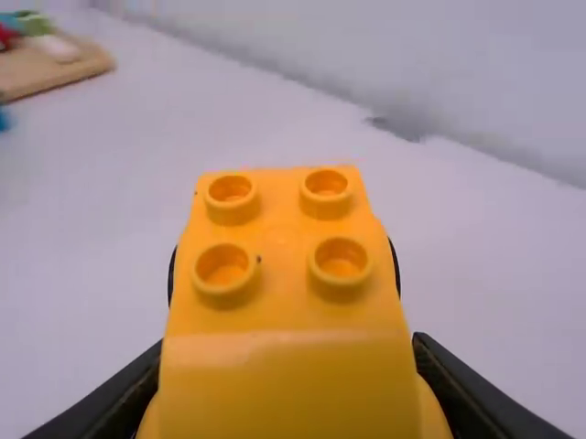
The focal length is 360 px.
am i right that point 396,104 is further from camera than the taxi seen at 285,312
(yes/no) Yes
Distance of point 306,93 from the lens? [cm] 45.6 cm
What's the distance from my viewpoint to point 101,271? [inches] 9.9 in
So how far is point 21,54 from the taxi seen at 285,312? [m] 0.657 m
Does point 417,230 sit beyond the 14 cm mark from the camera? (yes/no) Yes
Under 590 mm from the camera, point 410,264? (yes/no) Yes
